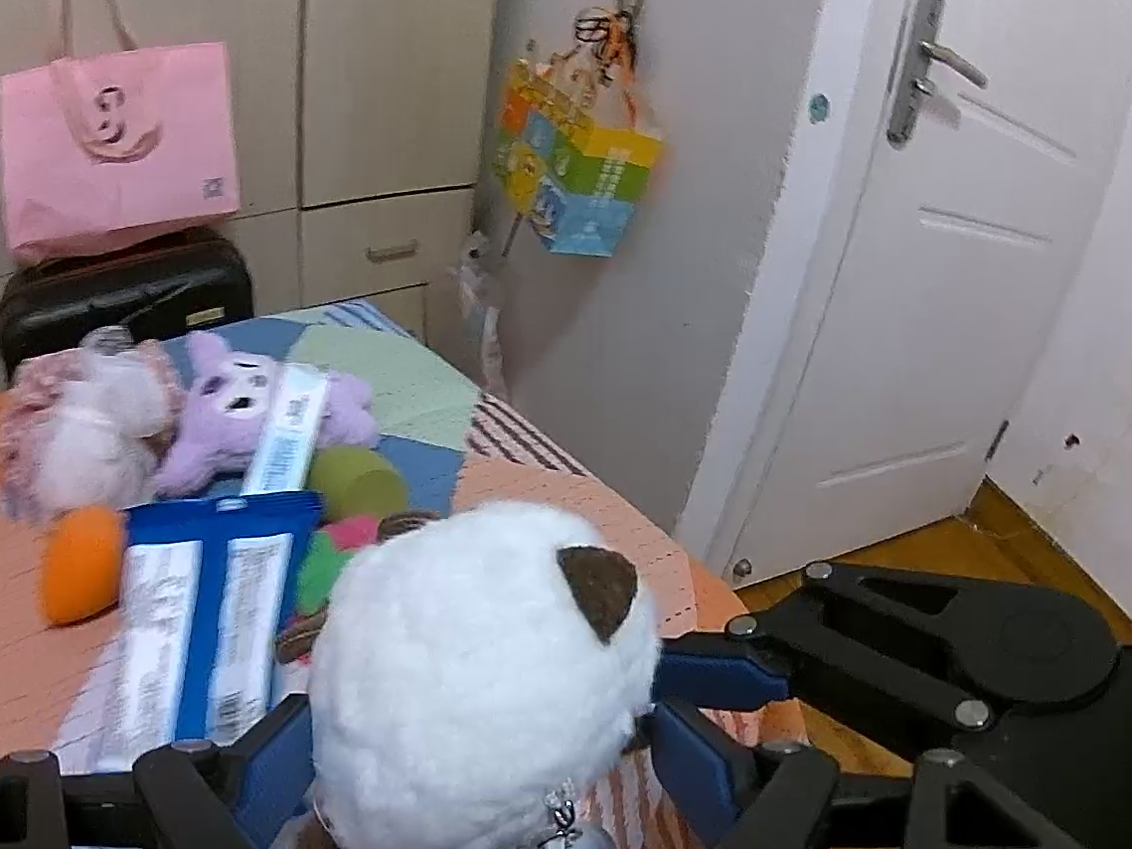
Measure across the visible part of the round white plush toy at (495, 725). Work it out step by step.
Physical span ≈ 6.4 cm
Endpoints: (308, 685), (622, 753)
Apparent span = √((622 - 308)² + (753 - 685)²) = 321 px
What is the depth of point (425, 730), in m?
0.128
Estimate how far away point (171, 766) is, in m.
0.094
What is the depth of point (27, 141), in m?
0.702
